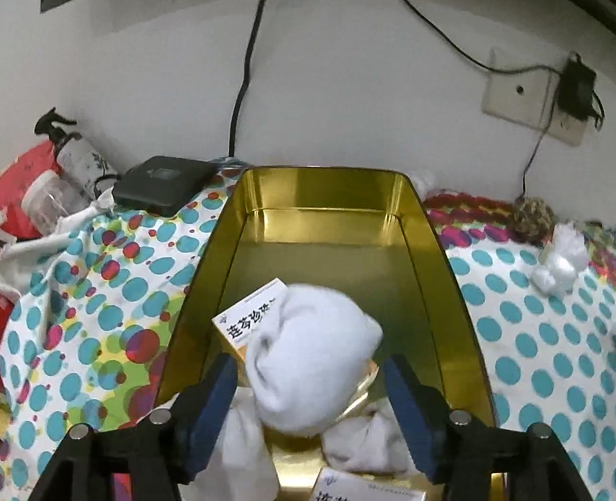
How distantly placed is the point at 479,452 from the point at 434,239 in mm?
163

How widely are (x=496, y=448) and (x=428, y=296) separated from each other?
15.7 cm

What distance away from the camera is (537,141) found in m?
0.29

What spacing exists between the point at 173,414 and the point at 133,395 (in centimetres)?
13.1

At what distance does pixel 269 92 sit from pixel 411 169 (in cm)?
20.2

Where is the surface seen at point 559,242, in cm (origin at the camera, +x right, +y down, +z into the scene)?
(24.5, -1.5, 21.2)

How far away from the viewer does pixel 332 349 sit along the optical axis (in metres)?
0.11

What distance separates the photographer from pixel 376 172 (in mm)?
271

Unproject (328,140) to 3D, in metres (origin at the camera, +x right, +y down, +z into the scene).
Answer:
(0.025, -0.137, 0.351)

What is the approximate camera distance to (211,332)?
0.620 feet

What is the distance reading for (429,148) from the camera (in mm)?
336

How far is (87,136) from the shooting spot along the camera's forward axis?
36.1 cm

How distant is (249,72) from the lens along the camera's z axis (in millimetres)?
298

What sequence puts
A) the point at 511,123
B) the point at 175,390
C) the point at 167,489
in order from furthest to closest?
the point at 511,123
the point at 175,390
the point at 167,489

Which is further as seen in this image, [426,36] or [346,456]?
[426,36]

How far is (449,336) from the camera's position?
162mm

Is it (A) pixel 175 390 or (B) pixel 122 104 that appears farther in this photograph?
(B) pixel 122 104

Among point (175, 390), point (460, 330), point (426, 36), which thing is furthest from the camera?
point (426, 36)

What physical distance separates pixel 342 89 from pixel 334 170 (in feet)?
0.39

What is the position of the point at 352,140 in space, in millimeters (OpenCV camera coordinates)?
(55, -136, 348)

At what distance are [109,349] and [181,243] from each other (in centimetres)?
12.5

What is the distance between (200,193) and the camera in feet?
1.10

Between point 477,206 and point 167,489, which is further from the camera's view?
point 477,206
